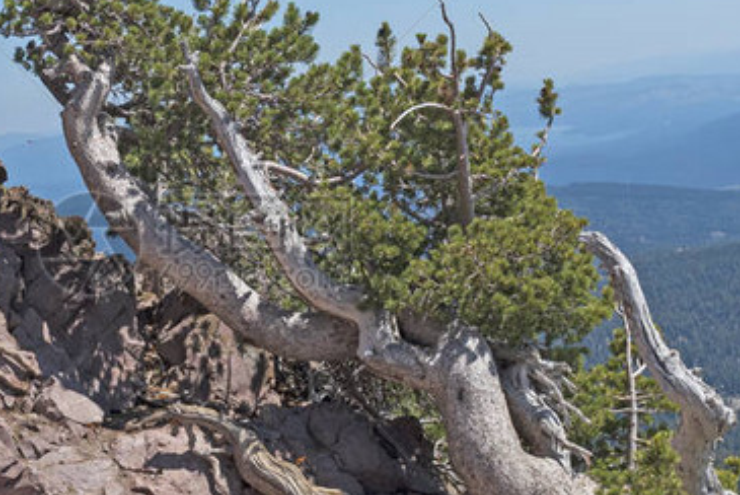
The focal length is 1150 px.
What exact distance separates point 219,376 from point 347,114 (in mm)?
4843

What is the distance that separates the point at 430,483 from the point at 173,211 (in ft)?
19.8

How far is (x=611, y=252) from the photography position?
18840mm

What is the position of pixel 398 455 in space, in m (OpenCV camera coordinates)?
(0.42, 3.27, 18.34)

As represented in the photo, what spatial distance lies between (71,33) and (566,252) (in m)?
8.91

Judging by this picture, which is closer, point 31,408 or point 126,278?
point 31,408

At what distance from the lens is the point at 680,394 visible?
17331 millimetres

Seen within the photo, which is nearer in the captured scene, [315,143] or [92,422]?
[92,422]

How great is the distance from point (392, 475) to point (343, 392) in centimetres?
191

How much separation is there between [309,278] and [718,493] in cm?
672

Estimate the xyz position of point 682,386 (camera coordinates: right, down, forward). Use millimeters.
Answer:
(4395, 1985, 17269)

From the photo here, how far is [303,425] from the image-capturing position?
58.1 feet

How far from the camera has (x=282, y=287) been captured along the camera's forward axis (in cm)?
1951

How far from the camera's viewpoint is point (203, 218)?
18955 mm

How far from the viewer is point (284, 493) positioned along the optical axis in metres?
15.8

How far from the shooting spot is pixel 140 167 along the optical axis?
1935cm

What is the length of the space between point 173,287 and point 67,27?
15.9ft

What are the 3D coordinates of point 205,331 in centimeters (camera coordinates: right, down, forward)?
(-270, 139, 1873)

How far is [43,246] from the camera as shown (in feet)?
59.2

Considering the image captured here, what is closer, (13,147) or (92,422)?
(92,422)

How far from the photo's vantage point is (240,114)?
61.6ft
